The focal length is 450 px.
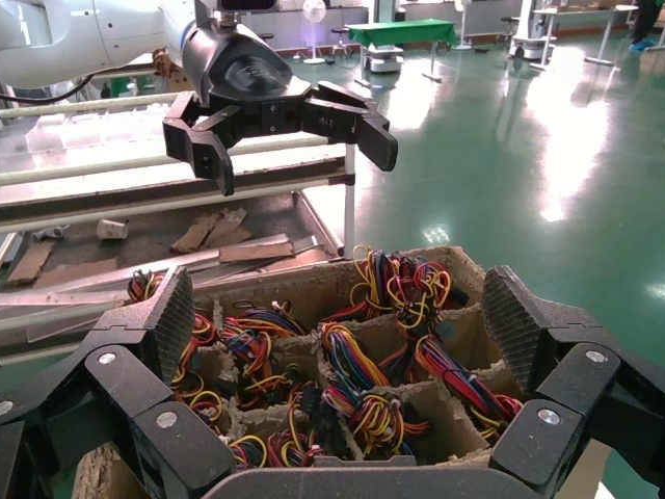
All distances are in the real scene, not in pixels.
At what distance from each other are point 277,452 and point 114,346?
28.5 cm

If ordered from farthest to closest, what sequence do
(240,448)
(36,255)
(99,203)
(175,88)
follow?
(175,88), (36,255), (99,203), (240,448)

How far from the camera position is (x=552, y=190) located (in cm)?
264.2

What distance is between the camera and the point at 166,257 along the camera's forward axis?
1.474m

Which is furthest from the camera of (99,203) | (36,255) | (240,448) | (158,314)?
(36,255)

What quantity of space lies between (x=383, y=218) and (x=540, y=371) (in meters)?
2.302

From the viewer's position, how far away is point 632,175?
9.177 ft

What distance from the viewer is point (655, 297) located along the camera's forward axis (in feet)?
5.994

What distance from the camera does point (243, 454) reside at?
323mm

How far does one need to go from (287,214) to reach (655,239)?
5.718ft

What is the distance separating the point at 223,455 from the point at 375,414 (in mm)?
307

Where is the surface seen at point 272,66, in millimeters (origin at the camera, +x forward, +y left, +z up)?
(350, 47, 142)

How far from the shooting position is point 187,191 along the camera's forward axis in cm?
108.0

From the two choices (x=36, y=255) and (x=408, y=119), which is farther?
(x=408, y=119)

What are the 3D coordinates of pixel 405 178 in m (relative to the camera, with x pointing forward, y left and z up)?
(2.819, -0.442, 0.436)

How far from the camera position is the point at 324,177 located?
3.814 feet

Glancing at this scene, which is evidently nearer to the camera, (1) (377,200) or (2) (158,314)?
(2) (158,314)

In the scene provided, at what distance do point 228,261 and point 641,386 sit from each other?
137.4 cm

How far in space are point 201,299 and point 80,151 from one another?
0.995m

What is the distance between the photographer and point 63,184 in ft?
3.409

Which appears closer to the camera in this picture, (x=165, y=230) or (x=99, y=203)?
(x=99, y=203)

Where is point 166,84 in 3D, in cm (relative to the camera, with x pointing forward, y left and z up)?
(238.6, 89.4, 88.5)

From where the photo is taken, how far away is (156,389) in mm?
88
